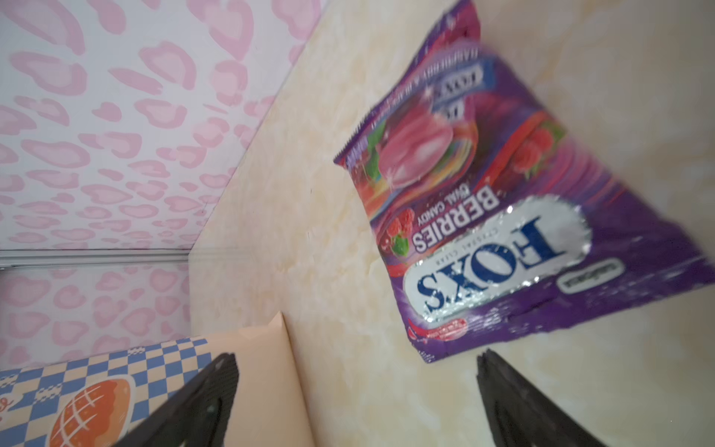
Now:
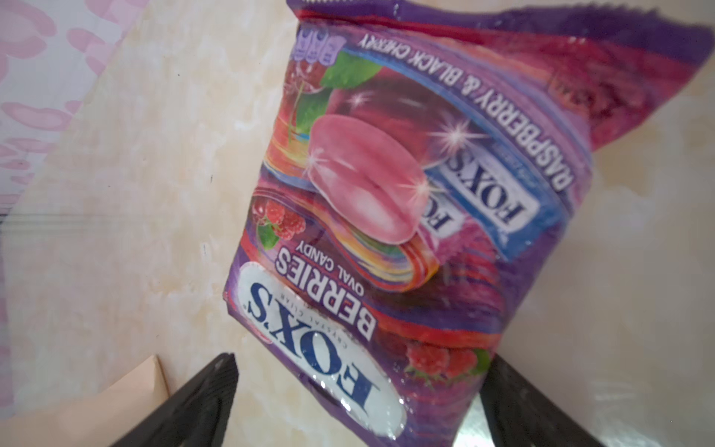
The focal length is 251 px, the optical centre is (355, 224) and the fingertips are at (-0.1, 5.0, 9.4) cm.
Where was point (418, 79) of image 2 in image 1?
[400, 103]
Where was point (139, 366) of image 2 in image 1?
[271, 321]
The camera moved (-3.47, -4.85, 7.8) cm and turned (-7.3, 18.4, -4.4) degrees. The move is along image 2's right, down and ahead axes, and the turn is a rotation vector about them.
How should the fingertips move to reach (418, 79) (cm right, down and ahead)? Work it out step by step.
Match in image 1: (400, 103)
Lens distortion: small
Corrected for the turn = (400, 103) rotated by (7.3, -18.4, 4.4) degrees = (330, 63)
Parallax in x = 330 - 418 = -88 px
Pixels from centre = 330 - 355 = -25 px
Depth = (focal length * move right - pixels from centre * move ahead) / parallax = (251 * (-3.47) - (-25) * 7.8) / (-88) = (-870.97 - (-195)) / (-88) = -675.97 / (-88) = 7.7 cm
Right of the camera ~ 1.9 cm
Down from the camera ~ -4.2 cm
Offset = (right, down, depth) - fingertips = (1.9, -4.2, 7.7) - (-0.1, 5.0, 9.4) = (2.0, -9.2, -1.7) cm
Between the fingers? no
